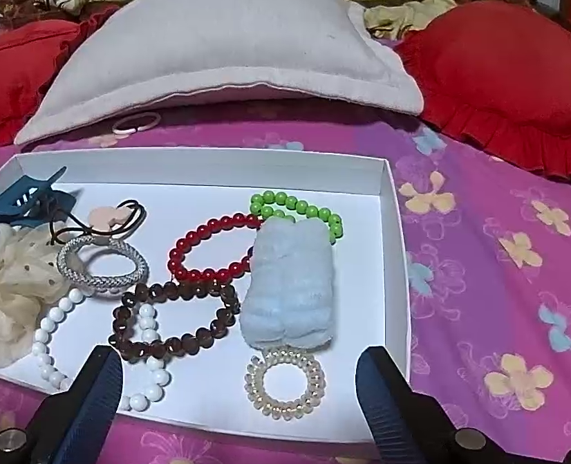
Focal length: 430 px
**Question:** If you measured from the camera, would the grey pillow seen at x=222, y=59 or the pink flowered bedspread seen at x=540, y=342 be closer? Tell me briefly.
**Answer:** The pink flowered bedspread, I think.

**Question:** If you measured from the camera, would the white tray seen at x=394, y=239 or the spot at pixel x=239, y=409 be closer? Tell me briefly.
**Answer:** The spot at pixel x=239, y=409, I think.

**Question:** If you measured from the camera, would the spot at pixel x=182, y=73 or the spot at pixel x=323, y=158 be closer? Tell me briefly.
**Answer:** The spot at pixel x=323, y=158, I think.

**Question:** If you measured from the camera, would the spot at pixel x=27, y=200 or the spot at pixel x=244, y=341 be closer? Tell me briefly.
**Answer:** The spot at pixel x=244, y=341, I think.

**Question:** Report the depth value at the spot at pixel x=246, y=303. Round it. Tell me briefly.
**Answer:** 22 cm.

